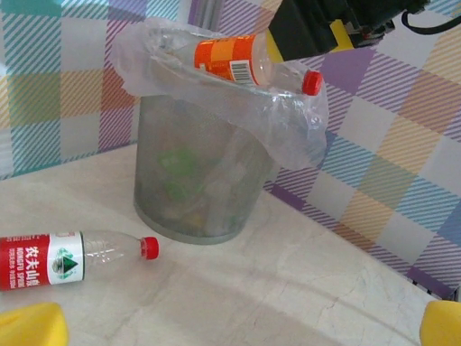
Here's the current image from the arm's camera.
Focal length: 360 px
In which horizontal direction in the image should the gripper be moved to line up with the grey bin @ x=202, y=170? Answer in JSON. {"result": "left"}
Seen from the wrist camera, is moving the red cap @ x=150, y=245 toward the orange-and-red label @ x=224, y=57 a move to the right or to the left? Answer in JSON. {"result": "right"}
Within the camera frame, is the grey bin @ x=202, y=170 situated up or down from the orange-and-red label? Answer in JSON. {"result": "down"}
